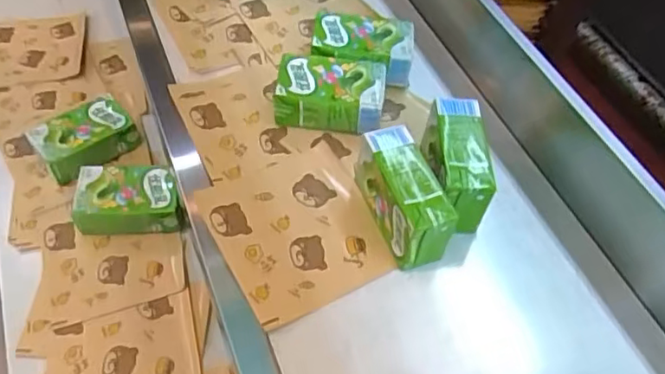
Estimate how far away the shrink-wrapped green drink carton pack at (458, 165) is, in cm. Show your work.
Endpoints: (442, 97), (473, 232)
Real size ≈ 12.5 cm
Apparent size = √((473 − 442)² + (232 − 97)²) = 139 px
Focal length ≈ 610 px
Distance = focal length × real size / apparent size = 610 × 12.5 / 139 = 54.9 cm
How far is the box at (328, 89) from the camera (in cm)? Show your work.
Endpoints: (275, 86), (384, 99)
Real size ≈ 11.2 cm
Apparent size = √((384 − 275)² + (99 − 86)²) = 110 px
Distance = focal length × real size / apparent size = 610 × 11.2 / 110 = 62.1 cm
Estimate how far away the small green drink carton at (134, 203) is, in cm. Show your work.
Endpoints: (72, 199), (180, 199)
Real size ≈ 11.8 cm
Apparent size = 180 − 72 = 108 px
Distance = focal length × real size / apparent size = 610 × 11.8 / 108 = 66.6 cm
